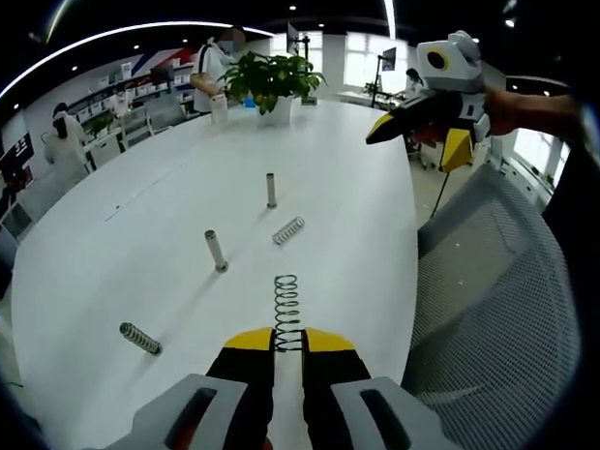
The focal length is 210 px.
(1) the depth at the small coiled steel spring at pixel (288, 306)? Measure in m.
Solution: 0.201 m.
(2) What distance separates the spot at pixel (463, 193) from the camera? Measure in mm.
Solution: 236 mm.
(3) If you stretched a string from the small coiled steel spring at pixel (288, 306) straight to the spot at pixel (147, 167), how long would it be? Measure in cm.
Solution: 59.9 cm.
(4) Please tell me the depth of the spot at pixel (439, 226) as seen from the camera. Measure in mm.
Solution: 273 mm.
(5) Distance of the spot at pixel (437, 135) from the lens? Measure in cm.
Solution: 20.1 cm.
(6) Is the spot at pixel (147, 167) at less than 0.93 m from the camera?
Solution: Yes.
